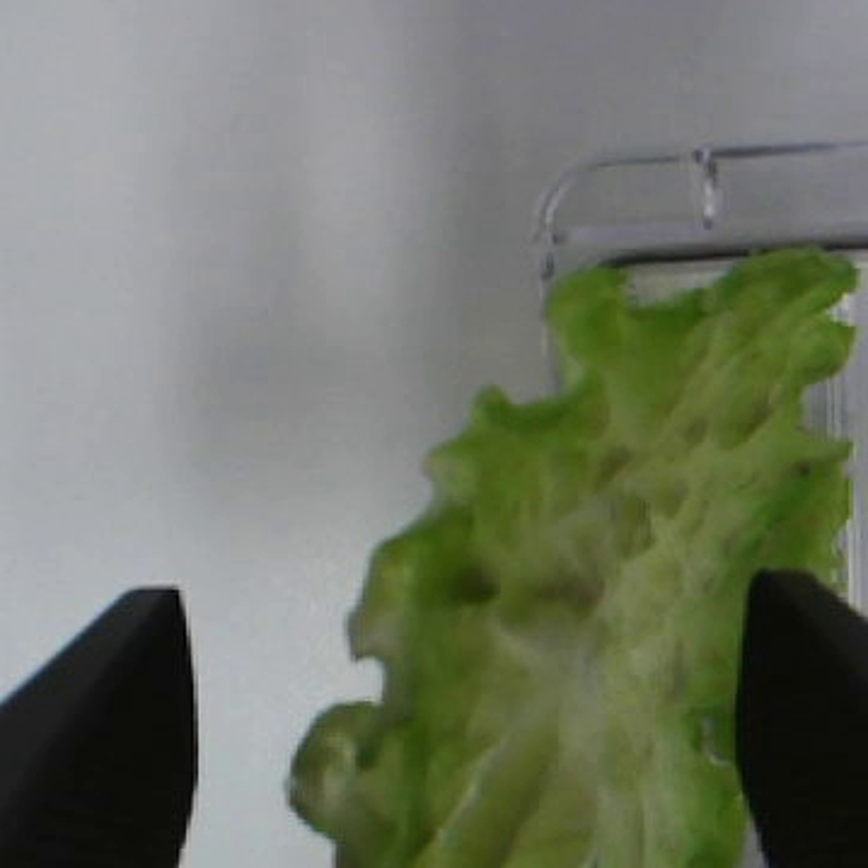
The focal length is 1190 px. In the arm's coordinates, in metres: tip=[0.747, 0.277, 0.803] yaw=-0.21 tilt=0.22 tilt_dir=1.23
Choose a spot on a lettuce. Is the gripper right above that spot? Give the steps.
Lettuce: pixel (528, 813)
Where the gripper would land: (457, 664)
Offset right in the picture ≈ 0.009 m
Offset up in the picture ≈ -0.019 m
Picture right, in the arm's axes = (cos(yaw), sin(yaw)) = (cos(-0.21), sin(-0.21)) = (0.978, -0.208)
Picture up, in the arm's axes = (-sin(yaw), cos(yaw)) = (0.208, 0.978)
Move = offset right · picture right + offset up · picture up = 0.009 · (0.978, -0.208) + (-0.019) · (0.208, 0.978) = (0.005, -0.020) m
Target = tip + move = (0.747, 0.277) + (0.005, -0.020) = (0.752, 0.257) m
Length of the move = √(0.005² + (-0.020)²) = 0.021 m
Lined up (within 0.02 m)? 0.021 ≥ 0.02, so no
